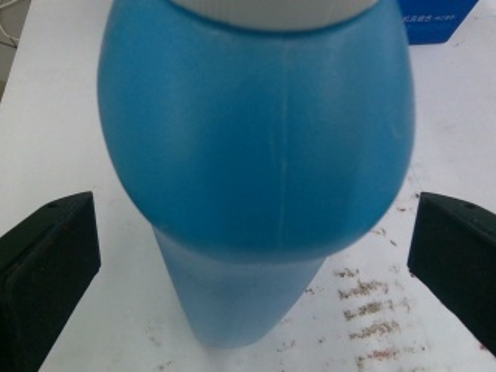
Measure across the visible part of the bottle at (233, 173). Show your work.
Physical size ≈ 4.0 cm
Edge pixels: (117, 173), (403, 173)
Apparent size = 403 - 117 = 286 px
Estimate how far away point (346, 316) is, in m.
0.187
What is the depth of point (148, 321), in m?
0.183
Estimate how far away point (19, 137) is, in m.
0.240
